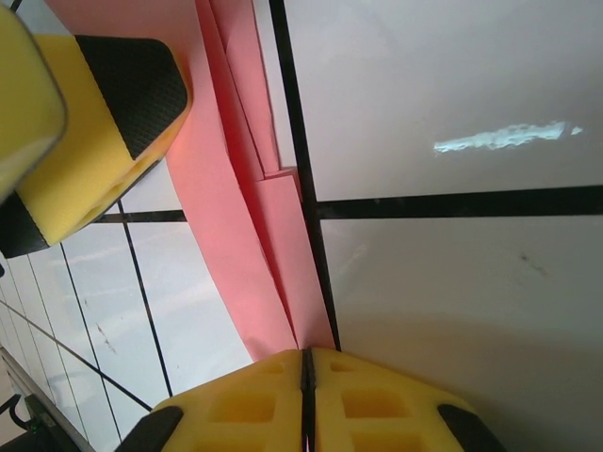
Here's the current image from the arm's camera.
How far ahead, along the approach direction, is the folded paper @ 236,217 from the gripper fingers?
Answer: I'd say 0.8in.
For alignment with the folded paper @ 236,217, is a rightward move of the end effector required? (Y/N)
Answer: N
